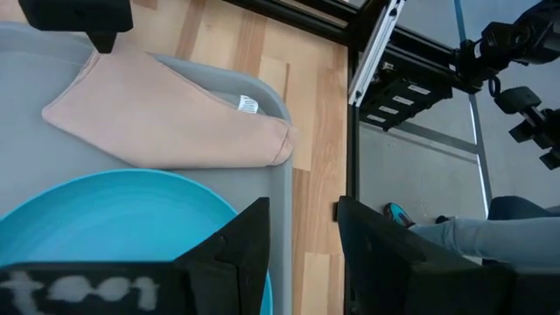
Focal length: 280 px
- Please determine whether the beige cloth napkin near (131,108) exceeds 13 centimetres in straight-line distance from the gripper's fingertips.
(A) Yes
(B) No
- (A) Yes
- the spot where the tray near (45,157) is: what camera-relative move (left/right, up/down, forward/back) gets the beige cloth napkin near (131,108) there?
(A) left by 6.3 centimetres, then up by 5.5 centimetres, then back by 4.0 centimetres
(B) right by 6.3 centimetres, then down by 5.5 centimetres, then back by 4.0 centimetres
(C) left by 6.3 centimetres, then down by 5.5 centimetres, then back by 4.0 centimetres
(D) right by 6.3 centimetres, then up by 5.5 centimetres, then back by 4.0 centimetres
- (C) left by 6.3 centimetres, then down by 5.5 centimetres, then back by 4.0 centimetres
